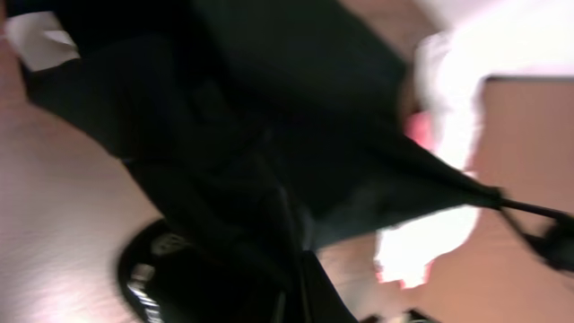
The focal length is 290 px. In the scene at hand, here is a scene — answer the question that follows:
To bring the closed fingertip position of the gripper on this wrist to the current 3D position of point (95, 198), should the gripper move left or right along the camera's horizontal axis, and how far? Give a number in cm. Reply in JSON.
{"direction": "left", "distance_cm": 17.6}

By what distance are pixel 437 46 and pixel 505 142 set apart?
45.1cm

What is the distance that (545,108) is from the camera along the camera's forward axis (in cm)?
82.3

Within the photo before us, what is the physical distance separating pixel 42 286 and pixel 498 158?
3.524 feet

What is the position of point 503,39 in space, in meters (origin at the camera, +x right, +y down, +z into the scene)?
(0.505, -0.290, 0.678)

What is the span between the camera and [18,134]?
218 mm

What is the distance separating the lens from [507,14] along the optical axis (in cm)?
57.3

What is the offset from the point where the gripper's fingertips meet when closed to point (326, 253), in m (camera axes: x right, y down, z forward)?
(0.069, 0.135, 0.445)

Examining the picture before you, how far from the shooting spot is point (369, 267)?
67.9cm

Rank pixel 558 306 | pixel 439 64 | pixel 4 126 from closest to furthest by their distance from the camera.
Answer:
pixel 4 126 → pixel 439 64 → pixel 558 306

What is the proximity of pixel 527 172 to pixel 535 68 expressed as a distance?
0.961ft

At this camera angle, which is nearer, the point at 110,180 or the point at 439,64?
the point at 110,180

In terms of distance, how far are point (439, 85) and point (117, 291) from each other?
73.6cm

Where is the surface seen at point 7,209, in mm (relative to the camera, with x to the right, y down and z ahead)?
(-218, 37, 224)

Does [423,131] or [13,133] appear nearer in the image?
[13,133]

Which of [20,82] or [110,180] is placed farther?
[110,180]

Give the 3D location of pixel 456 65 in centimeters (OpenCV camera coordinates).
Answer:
(42.9, -25.0, 74.3)

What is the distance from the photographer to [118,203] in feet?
0.911

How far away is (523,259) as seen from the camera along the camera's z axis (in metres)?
0.830

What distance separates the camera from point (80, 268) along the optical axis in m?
0.267

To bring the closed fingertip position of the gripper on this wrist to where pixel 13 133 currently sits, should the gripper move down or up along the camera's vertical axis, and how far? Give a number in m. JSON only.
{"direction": "up", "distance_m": 0.056}

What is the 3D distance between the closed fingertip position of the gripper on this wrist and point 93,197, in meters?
0.243

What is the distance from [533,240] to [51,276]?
560 millimetres

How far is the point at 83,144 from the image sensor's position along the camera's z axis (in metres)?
0.248

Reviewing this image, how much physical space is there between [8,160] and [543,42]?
3.084 feet

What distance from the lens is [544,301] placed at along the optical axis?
2.587 ft

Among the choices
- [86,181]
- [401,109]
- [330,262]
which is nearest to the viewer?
[86,181]
